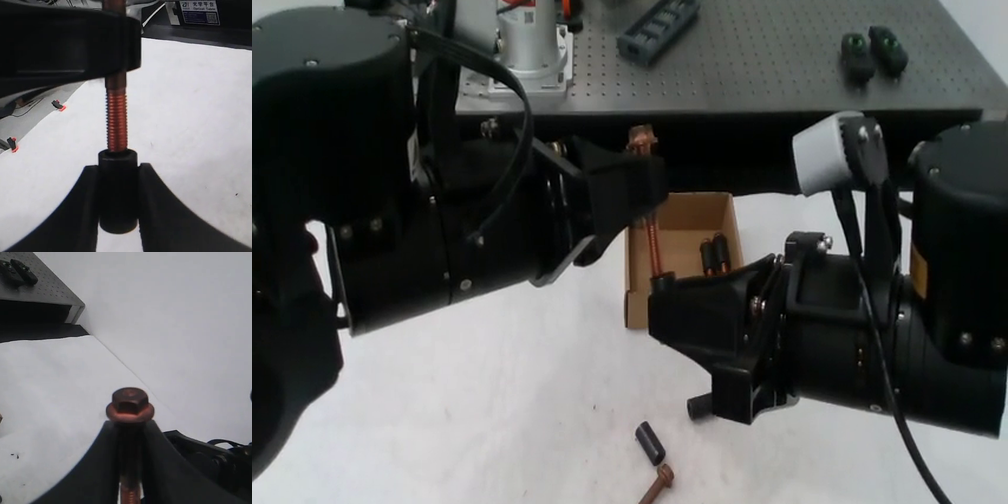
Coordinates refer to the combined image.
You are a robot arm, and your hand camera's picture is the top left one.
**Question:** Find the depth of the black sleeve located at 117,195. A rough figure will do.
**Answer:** About 11cm.

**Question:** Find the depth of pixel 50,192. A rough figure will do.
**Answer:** About 47cm.

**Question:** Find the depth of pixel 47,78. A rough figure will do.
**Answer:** About 10cm.

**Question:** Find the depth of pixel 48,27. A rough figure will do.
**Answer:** About 10cm.

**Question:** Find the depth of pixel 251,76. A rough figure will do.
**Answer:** About 47cm.

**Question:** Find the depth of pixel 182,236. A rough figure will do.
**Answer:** About 7cm.

